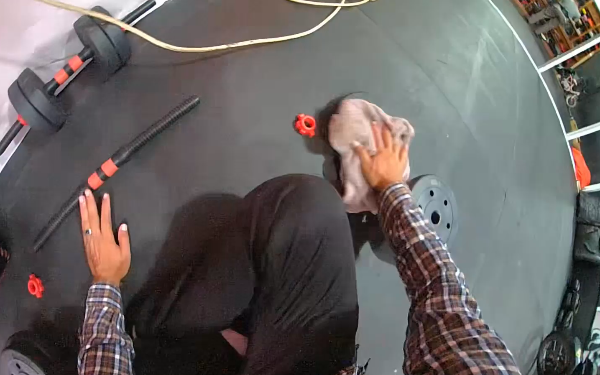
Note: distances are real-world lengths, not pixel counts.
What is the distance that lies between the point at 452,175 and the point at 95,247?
945 mm

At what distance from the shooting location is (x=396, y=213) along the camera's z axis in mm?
457

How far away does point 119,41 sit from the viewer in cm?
35.0

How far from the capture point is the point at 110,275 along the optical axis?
0.354m

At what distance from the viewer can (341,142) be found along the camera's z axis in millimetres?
523

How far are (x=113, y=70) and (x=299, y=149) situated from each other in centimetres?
47.9

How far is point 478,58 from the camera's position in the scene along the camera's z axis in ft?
3.273

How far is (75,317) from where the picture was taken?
1.168 ft

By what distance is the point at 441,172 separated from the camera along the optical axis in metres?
0.700

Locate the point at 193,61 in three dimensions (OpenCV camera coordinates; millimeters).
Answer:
(-232, -288, 495)

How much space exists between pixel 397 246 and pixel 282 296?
238 mm

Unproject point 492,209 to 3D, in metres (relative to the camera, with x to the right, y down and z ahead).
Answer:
(0.722, 0.080, 0.754)

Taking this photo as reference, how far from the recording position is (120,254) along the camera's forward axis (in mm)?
380

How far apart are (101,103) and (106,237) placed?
0.311 m

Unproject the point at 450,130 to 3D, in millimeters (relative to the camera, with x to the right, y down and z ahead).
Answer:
(525, -193, 764)

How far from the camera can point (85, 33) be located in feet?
1.024
